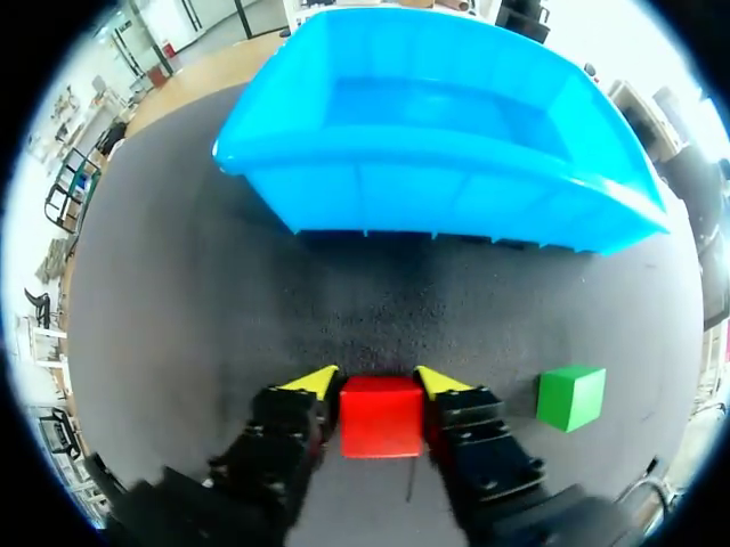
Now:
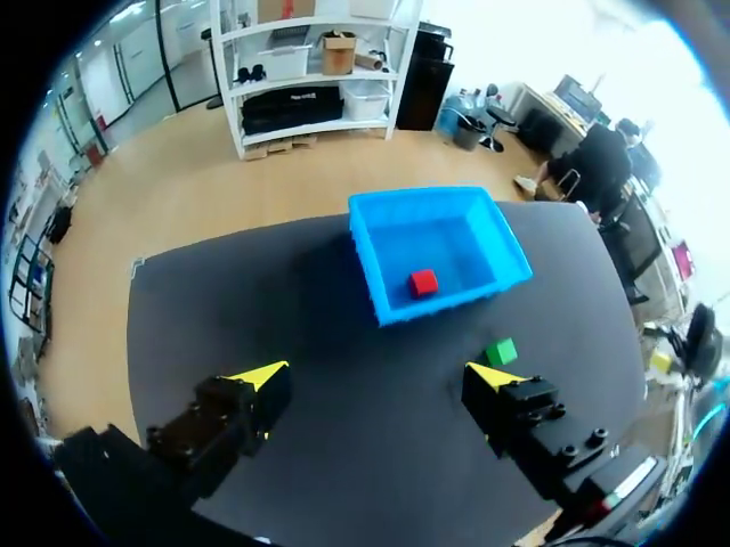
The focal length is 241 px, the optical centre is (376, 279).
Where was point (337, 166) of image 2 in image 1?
hidden
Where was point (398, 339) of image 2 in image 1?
[327, 274]
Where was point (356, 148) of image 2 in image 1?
hidden
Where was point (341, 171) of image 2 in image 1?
hidden
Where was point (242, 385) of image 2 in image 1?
on the gripper
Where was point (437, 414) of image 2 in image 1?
[359, 483]
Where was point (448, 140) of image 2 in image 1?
hidden
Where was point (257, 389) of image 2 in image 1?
on the gripper
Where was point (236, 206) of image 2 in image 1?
hidden
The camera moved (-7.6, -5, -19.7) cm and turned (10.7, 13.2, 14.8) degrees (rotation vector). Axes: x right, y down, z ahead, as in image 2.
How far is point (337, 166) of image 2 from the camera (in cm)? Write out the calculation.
Match in image 1: hidden, so can't triangulate
Estimated depth ≈ 140.5 cm
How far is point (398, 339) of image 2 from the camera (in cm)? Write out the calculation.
Match in image 1: (327, 274)
Lens distortion: small
With the camera's turn undone = (327, 274) rotated by (-10.7, -13.2, -14.8) degrees = (271, 342)
Parallax in x = 271 − 398 = -127 px
Pixels from centre = 271 − 376 = -105 px
Depth = (focal length × move right − pixels from centre × move ahead) ÷ parallax = (241 × (-7.6) − (-105) × (-19.7)) ÷ (-127) = (-1831.6 − 2068.5) ÷ (-127) = -3900.1 ÷ (-127) = 30.7 cm
